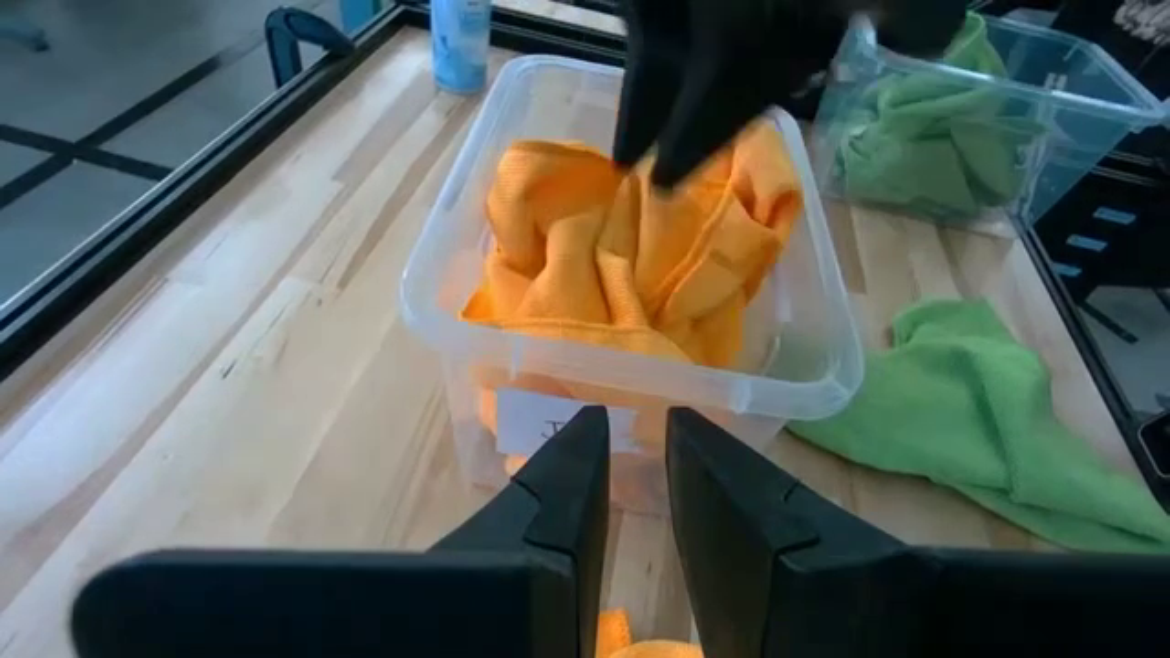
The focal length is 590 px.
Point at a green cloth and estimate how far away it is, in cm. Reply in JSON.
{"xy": [947, 421], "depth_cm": 37.3}
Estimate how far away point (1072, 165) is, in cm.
53.7
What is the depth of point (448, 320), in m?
0.227
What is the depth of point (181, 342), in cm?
37.1
